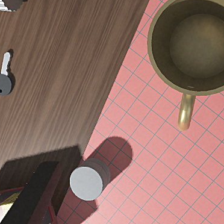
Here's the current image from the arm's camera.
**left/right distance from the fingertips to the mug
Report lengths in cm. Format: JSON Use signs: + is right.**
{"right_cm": 3.6}

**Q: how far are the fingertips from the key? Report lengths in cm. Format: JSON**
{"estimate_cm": 30.0}

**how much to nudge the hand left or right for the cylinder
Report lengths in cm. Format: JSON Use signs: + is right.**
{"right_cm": -7.5}

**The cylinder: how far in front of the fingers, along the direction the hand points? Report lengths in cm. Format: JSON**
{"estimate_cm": 15.8}

